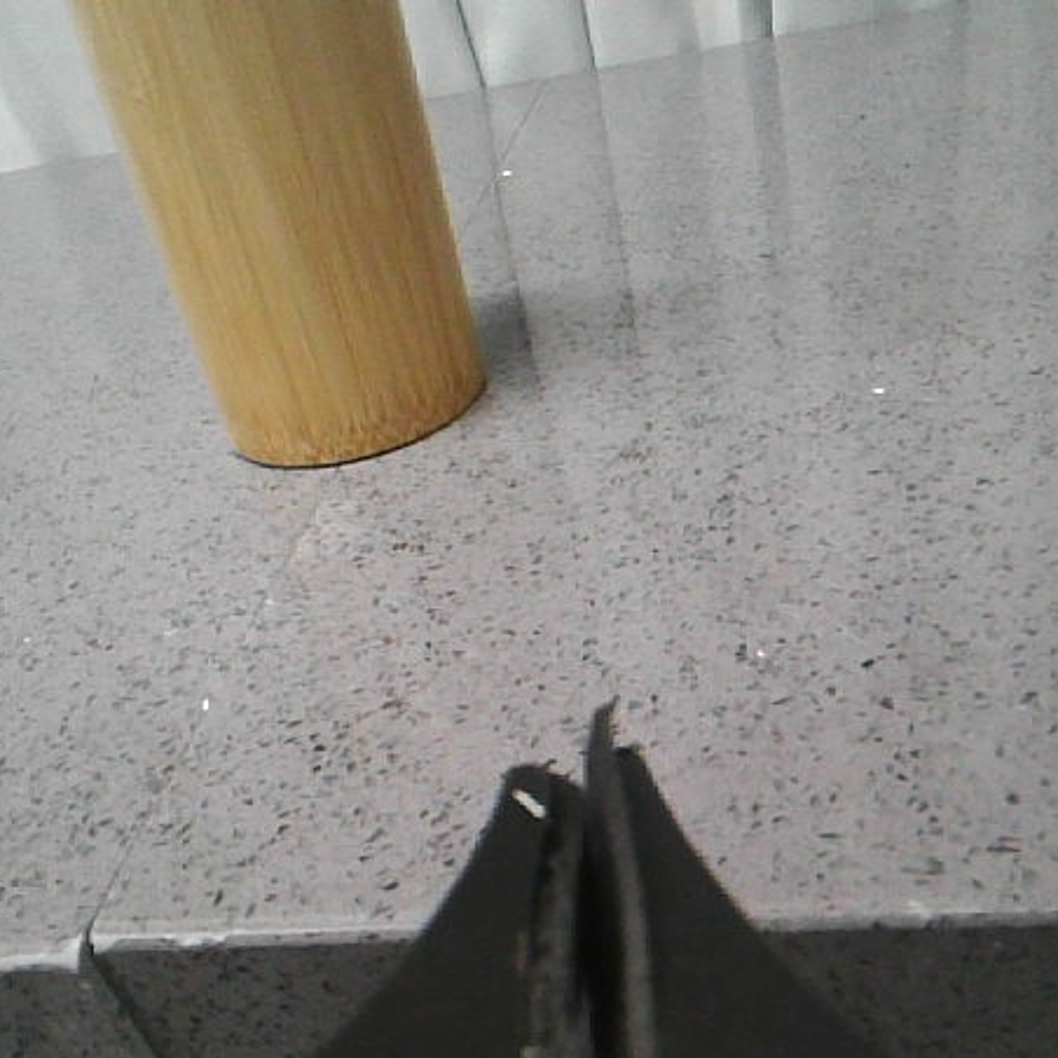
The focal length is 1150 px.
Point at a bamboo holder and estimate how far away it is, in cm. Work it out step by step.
Position in the image: (270, 115)
Edge pixels: (160, 242), (438, 175)
Size in pixels = sqrt((438 - 160)^2 + (242 - 175)^2) = 286 px
Real size ≈ 7.5 cm
Depth = focal length * real size / size in pixels = 1150 * 7.5 / 286 = 30.2 cm
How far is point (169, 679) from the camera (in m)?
0.252
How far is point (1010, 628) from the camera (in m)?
0.216
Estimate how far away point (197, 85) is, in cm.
27.0
